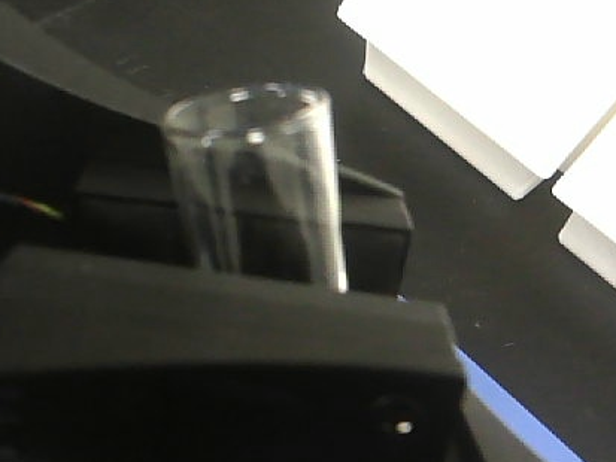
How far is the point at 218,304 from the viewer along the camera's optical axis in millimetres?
71

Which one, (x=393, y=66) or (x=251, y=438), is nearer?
(x=251, y=438)

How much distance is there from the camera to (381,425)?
0.234 feet

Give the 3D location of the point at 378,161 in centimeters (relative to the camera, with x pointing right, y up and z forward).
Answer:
(4.3, 4.3, 45.6)

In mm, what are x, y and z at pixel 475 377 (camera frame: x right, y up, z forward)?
(83, -73, 367)

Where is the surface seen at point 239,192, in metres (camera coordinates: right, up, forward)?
(-0.009, 0.005, 0.095)

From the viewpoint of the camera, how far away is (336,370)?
0.220 ft

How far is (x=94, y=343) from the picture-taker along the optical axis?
6.4 cm

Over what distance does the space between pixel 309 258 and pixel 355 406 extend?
0.031 metres

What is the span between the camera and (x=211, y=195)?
0.314 ft

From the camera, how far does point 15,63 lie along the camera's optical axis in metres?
0.125

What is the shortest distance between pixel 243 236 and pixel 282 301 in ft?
0.079

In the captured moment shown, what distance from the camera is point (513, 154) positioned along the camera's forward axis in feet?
1.260

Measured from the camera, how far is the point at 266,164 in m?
0.095

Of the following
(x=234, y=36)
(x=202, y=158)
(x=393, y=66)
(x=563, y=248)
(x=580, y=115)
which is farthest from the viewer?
(x=234, y=36)

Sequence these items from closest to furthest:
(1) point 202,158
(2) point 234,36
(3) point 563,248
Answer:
1. (1) point 202,158
2. (3) point 563,248
3. (2) point 234,36

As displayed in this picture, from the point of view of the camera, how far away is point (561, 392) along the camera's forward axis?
38.3cm

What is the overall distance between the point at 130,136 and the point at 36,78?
25 mm

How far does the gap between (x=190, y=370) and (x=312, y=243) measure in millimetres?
37

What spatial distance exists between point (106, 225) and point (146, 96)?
0.029 metres

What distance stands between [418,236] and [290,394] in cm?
36.7

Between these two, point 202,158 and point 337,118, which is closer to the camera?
point 202,158

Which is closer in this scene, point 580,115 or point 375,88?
point 580,115
